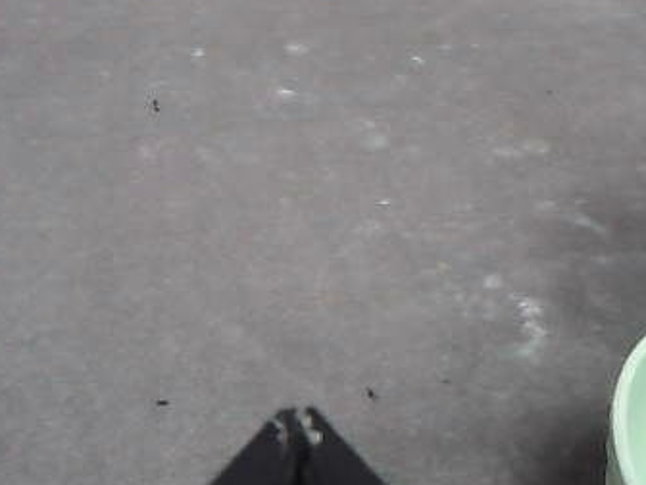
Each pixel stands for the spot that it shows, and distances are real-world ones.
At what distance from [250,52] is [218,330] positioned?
30.3 cm

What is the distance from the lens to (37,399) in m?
0.305

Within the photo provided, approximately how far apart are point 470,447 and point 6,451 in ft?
0.504

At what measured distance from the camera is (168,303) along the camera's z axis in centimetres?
35.5

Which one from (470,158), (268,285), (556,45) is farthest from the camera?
(556,45)

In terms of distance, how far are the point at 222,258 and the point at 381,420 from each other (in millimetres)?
118

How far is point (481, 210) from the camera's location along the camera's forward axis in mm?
426

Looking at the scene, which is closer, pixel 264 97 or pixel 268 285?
pixel 268 285

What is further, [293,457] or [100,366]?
[100,366]

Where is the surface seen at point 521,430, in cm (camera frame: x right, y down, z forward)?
(6.8, 6.5, 30.1)

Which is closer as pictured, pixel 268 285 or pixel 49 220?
pixel 268 285

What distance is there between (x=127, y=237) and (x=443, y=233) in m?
0.145

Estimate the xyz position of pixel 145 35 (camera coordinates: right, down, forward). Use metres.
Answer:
(-0.125, -0.146, 0.616)

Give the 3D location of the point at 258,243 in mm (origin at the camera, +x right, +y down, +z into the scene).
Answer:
(-29, 0, 394)

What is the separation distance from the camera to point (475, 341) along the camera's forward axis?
1.121 ft

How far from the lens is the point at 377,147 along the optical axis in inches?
18.97

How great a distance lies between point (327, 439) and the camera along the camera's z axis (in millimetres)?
119

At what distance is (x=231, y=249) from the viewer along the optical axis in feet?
1.280

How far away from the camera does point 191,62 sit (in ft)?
1.890

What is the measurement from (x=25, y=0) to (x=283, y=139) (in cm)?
30.7

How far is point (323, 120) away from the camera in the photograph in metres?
0.509

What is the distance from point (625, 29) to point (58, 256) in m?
0.461

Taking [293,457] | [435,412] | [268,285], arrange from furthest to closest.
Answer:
[268,285] > [435,412] > [293,457]
